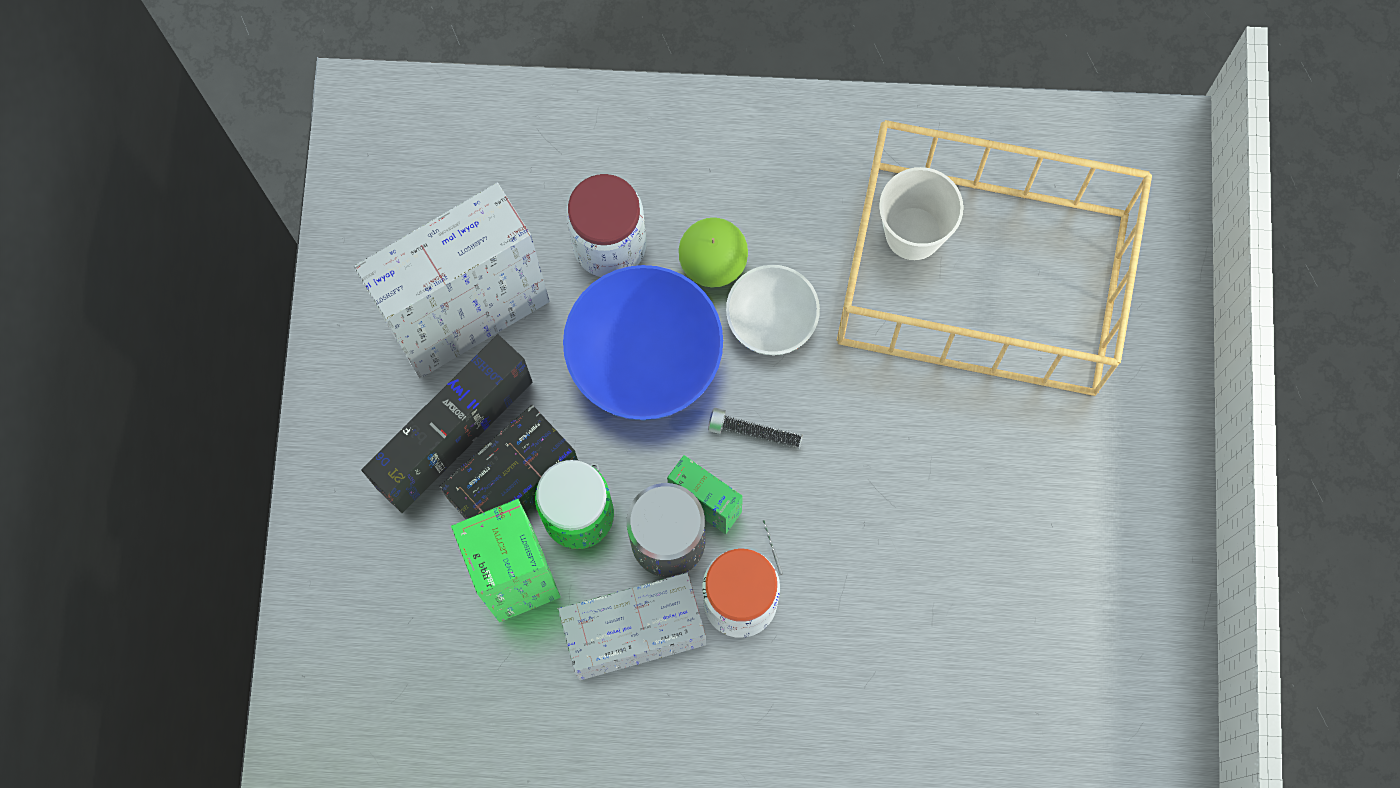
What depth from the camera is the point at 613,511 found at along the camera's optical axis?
198.5 cm

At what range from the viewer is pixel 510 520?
1.808 m

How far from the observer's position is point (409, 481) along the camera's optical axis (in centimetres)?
194.0

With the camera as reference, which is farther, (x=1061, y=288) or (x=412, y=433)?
(x=1061, y=288)

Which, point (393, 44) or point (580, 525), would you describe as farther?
point (393, 44)

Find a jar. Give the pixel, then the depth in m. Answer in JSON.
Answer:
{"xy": [574, 504], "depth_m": 1.897}

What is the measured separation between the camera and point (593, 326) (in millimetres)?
2027

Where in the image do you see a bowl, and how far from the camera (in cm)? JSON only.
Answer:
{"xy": [643, 342], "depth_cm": 204.1}

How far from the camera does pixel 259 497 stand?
2640 millimetres

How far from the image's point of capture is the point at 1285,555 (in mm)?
2738

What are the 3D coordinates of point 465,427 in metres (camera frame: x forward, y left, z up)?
(1.959, 0.229, -0.033)

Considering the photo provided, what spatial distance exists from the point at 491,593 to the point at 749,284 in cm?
43.9

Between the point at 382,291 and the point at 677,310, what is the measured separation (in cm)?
33.2

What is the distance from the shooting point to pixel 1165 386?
6.656 feet

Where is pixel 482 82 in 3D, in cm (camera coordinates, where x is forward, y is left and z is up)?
(211.8, 23.0, 32.9)

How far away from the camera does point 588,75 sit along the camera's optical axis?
211.9 cm

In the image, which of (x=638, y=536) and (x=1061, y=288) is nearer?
(x=638, y=536)

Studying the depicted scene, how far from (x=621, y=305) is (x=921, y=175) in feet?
1.080

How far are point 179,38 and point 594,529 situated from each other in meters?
1.381
